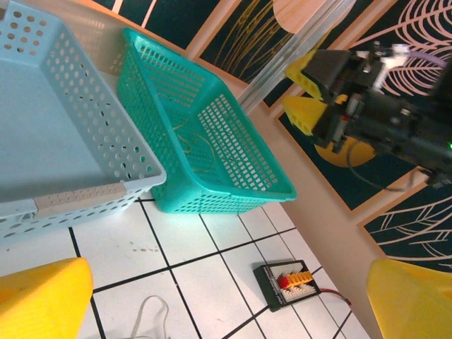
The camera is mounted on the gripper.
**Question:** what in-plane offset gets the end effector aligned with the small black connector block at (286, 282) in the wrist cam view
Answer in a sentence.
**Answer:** To line the gripper up with the small black connector block at (286, 282), it should move 9.5 centimeters to the right and 28.2 centimeters down.

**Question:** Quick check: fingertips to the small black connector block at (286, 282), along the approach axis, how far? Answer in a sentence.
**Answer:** The axial distance from the jaws to the small black connector block at (286, 282) is 24.8 centimeters.

